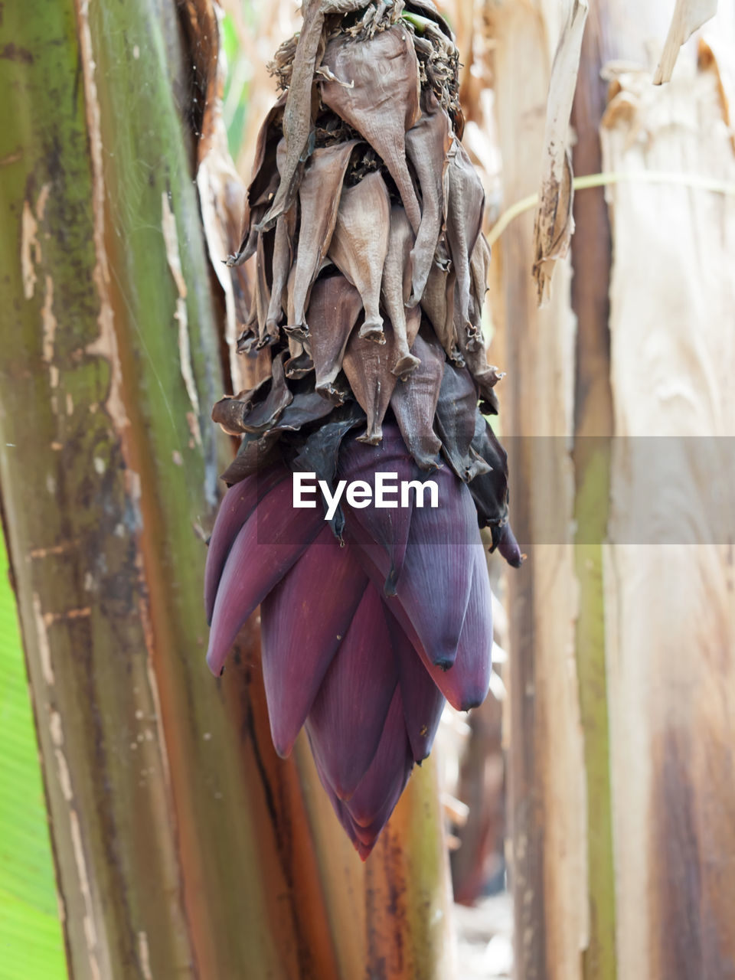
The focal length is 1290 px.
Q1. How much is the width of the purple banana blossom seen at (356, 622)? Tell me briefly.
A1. My estimate is 14.0 centimeters.

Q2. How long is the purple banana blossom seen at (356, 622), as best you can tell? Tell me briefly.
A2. About 20.0 centimeters, I think.

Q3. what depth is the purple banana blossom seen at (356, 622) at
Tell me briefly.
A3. About 63.5 centimeters.

